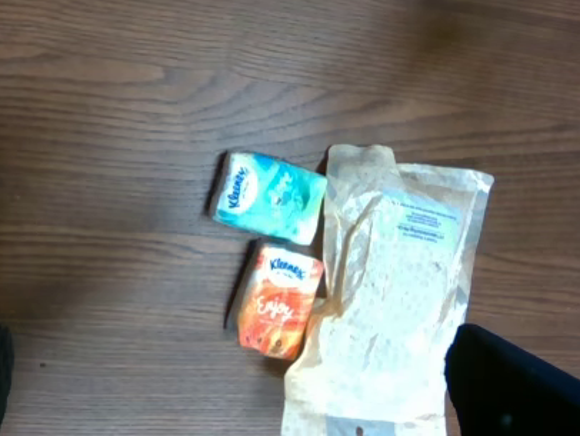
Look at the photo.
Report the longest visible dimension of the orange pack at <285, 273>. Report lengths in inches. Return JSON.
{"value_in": 2.9}
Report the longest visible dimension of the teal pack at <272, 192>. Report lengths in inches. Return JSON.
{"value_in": 2.9}
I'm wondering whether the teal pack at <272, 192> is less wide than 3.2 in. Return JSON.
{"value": true}
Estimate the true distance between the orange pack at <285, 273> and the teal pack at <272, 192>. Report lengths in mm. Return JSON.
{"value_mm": 60}
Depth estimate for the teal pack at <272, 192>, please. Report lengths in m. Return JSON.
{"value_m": 0.328}
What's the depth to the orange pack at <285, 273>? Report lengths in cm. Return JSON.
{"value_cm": 33.3}
